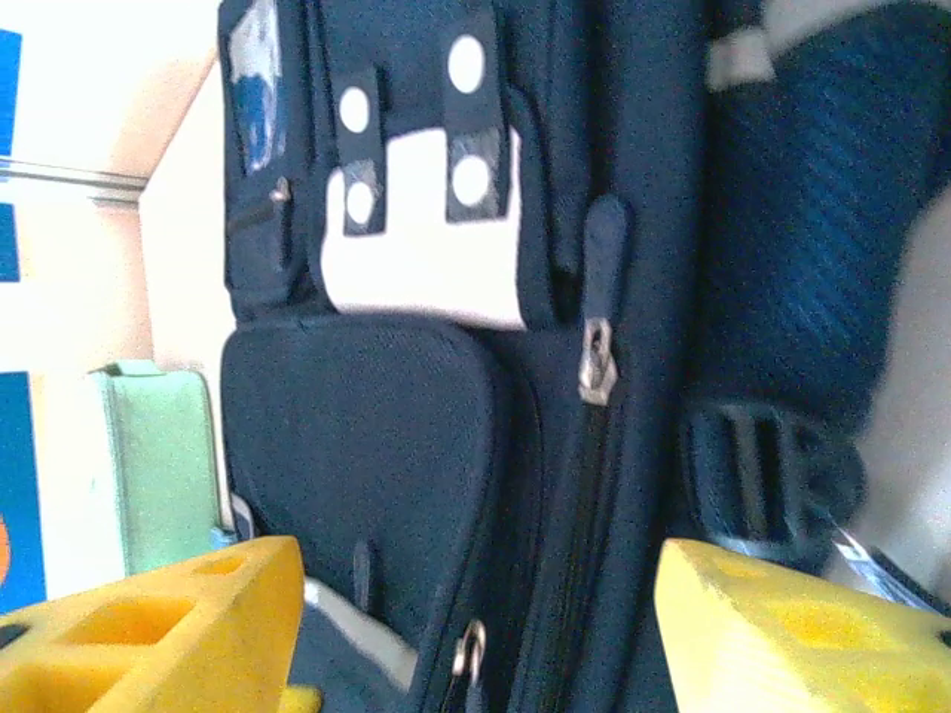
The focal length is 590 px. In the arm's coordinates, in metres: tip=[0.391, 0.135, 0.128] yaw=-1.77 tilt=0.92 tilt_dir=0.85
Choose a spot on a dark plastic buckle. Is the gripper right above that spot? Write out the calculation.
Dark plastic buckle: at (791, 468)
Spot straight below the gripper: (699, 486)
Offset right in the image ≈ 0.020 m
Offset up in the image ≈ 0.007 m
Image right, in the arm's axes = (cos(yaw), sin(yaw)) = (cos(-1.77), sin(-1.77)) = (-0.198, -0.980)
Image up, in the arm's axes = (-sin(yaw), cos(yaw)) = (0.980, -0.198)
Move = offset right * image right + offset up * image up = 0.020 * (-0.198, -0.980) + 0.007 * (0.980, -0.198) = (0.003, -0.021) m
New position = tip + move = (0.391, 0.135) + (0.003, -0.021) = (0.394, 0.114) m
Distance to move = sqrt(0.003^2 + (-0.021)^2) = 0.021 m
Lined up (within 0.02 m)? 0.021 >= 0.02, so no
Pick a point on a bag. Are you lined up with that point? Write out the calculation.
Bag: at (450, 364)
Spot straight below the gripper: (699, 486)
Offset right in the image ≈ -0.068 m
Offset up in the image ≈ 0.026 m
Image right, in the arm's axes = (cos(yaw), sin(yaw)) = (cos(-1.77), sin(-1.77)) = (-0.198, -0.980)
Image up, in the arm's axes = (-sin(yaw), cos(yaw)) = (0.980, -0.198)
Move = offset right * image right + offset up * image up = -0.068 * (-0.198, -0.980) + 0.026 * (0.980, -0.198) = (0.039, 0.061) m
New position = tip + move = (0.391, 0.135) + (0.039, 0.061) = (0.430, 0.196) m
Distance to move = sqrt(0.039^2 + 0.061^2) = 0.072 m
Lined up (within 0.02 m)? 0.072 >= 0.02, so no
